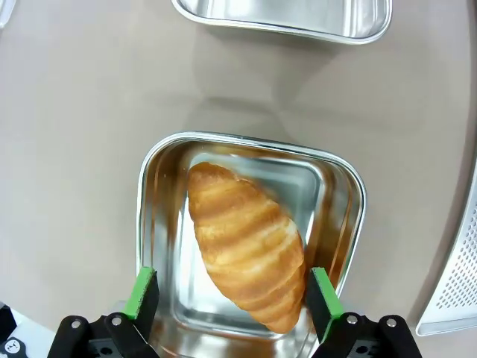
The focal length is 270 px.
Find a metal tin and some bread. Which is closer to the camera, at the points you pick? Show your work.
Metal tin: at (320, 189), depth: about 18.5 cm
Bread: at (250, 246), depth: about 15.8 cm
Depths: 15.8 < 18.5
Closer: bread
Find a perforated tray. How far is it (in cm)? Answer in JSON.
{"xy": [451, 309], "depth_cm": 21.2}
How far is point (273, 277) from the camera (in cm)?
15.9
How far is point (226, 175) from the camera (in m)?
0.169
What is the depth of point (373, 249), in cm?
20.3
